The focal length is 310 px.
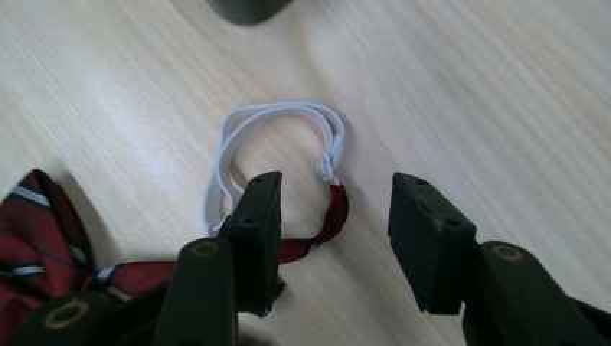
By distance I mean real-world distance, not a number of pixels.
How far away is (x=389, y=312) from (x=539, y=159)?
0.09 meters

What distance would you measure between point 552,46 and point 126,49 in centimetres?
18.8

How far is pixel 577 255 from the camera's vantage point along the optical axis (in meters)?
0.14

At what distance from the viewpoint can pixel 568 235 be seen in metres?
0.14

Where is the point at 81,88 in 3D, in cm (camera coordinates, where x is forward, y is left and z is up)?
(14.0, 10.0, 3.8)

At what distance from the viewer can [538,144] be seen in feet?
0.45

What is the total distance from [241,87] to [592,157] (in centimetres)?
15.6

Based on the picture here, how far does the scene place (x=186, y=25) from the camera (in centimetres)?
13.9

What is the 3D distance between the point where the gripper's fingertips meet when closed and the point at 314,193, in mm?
26

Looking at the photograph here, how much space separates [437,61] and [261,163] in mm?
89

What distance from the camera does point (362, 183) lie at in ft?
0.45

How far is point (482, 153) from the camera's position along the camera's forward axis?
0.14 m

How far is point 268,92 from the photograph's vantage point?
0.453 ft

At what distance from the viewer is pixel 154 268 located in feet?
0.43

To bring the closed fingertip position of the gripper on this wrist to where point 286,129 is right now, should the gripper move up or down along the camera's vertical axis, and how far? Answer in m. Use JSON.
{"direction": "up", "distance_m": 0.026}

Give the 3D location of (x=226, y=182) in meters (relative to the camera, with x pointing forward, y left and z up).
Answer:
(0.138, 0.034, -0.004)

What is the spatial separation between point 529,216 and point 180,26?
0.575 feet

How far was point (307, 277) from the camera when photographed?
13.8 cm

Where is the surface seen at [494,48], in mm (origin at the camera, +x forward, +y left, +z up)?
(136, -83, 54)

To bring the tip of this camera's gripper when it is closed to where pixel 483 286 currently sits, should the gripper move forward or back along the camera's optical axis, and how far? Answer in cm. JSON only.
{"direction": "back", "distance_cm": 4.9}

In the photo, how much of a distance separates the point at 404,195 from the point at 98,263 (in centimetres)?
13.5

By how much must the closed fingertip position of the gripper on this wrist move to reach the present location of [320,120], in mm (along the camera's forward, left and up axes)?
(23, 2, 29)
